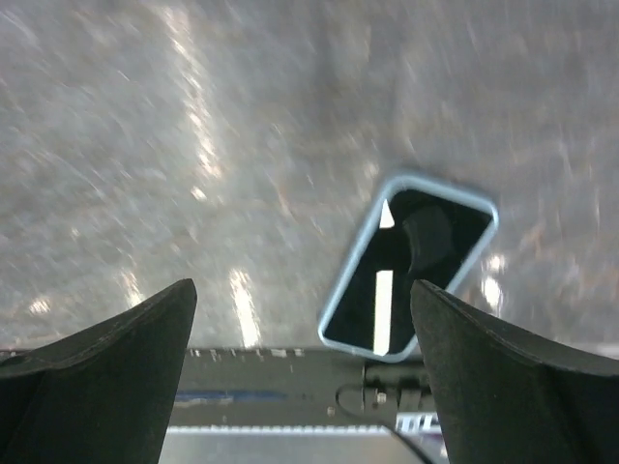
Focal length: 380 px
Input: what is distance of the spot at pixel (365, 396) to the camera
Output: around 34.5 cm
Input: In this picture, how far from the camera is the spot at pixel (599, 436)?
Output: around 5.7 cm
Input: I need to know which of the spot at pixel (326, 22) and the spot at pixel (518, 284) is farther from the camera.
Output: the spot at pixel (518, 284)
Input: what depth is the spot at pixel (125, 203) at
Output: around 24.8 cm
Input: Give me the difference in range between the spot at pixel (99, 225) and the spot at pixel (350, 31), the first being farther.
Output: around 7.1 cm
